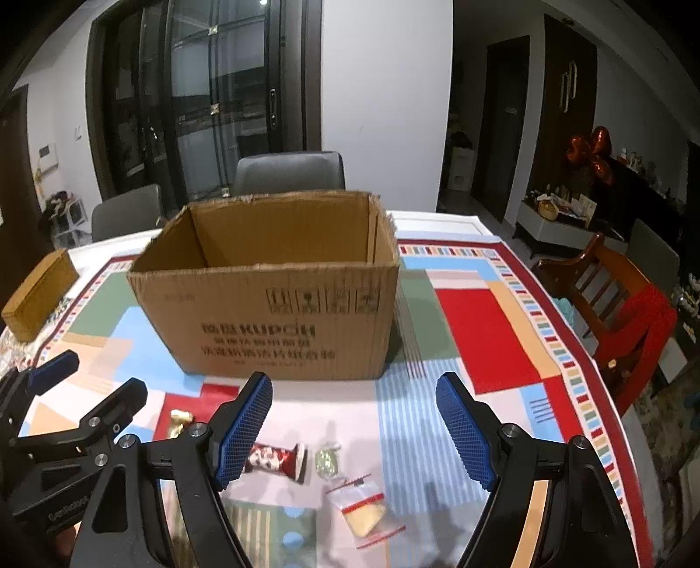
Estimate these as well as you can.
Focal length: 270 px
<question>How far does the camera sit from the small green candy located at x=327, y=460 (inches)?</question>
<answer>8 in</answer>
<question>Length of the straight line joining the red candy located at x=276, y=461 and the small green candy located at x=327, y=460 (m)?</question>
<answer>0.04 m</answer>
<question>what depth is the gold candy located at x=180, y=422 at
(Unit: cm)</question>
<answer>22 cm</answer>
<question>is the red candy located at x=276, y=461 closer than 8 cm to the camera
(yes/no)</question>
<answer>no</answer>
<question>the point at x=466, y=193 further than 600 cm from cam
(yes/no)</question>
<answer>no</answer>
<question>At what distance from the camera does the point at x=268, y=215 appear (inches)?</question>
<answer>12 in</answer>
